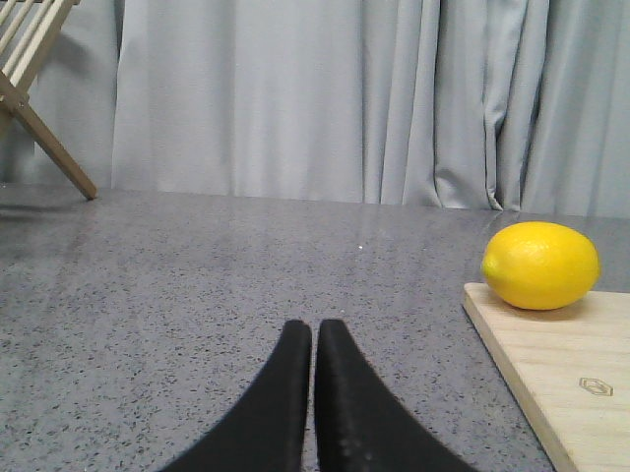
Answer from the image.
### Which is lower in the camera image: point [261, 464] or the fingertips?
point [261, 464]

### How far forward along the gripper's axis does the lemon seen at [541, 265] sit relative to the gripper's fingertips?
approximately 20 cm

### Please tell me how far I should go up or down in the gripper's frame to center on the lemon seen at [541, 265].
8 cm down

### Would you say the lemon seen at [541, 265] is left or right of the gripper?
right

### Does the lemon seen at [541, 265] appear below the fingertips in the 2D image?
no

